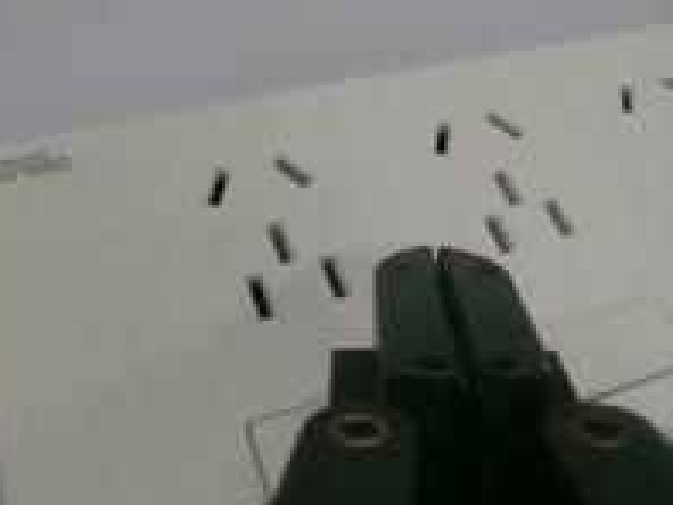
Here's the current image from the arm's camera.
viewer distance to pixel (x=438, y=179) (inches) = 5.4
camera range to pixel (x=452, y=192) (inches) = 5.4
line length pixel (x=391, y=452) to pixel (x=452, y=192) (inches) = 3.0
distance camera to pixel (x=661, y=56) (inches) = 6.5
nearest to cam (pixel (x=456, y=421)|pixel (x=490, y=63)) = pixel (x=456, y=421)
true distance pixel (x=438, y=179) to pixel (x=316, y=39) (inches) = 2.9
pixel (x=316, y=39) behind pixel (x=391, y=452) (depth) (inches) = 4.9
